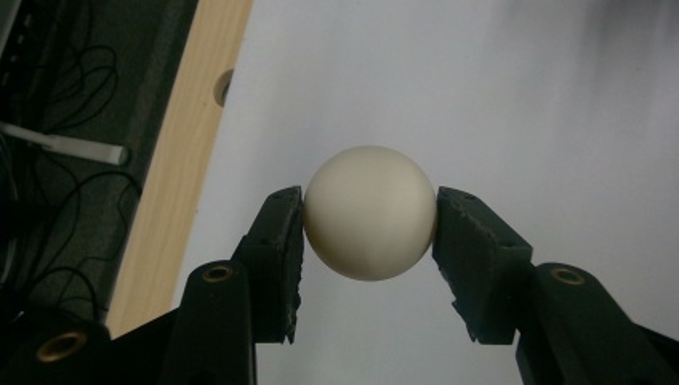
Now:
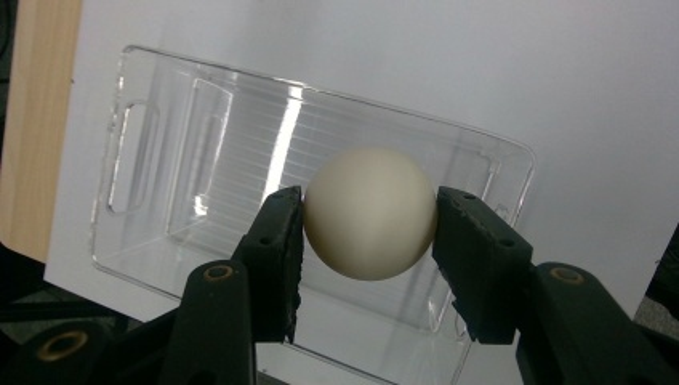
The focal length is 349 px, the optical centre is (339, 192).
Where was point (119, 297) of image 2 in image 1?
out of view
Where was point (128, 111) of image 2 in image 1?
out of view
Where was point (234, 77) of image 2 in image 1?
out of view
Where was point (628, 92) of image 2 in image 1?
out of view
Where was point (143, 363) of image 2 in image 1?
on the gripper
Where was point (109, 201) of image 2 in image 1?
out of view
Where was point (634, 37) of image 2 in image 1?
out of view
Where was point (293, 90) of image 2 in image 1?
out of view
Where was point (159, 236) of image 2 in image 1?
out of view
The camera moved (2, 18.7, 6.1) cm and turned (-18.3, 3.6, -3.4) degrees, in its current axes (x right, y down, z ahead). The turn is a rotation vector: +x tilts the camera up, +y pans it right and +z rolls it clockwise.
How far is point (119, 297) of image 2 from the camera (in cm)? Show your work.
In image 1: out of view, so can't triangulate
Estimated depth: about 36.3 cm
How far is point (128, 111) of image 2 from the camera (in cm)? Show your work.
In image 1: out of view, so can't triangulate
Estimated depth: about 32.8 cm
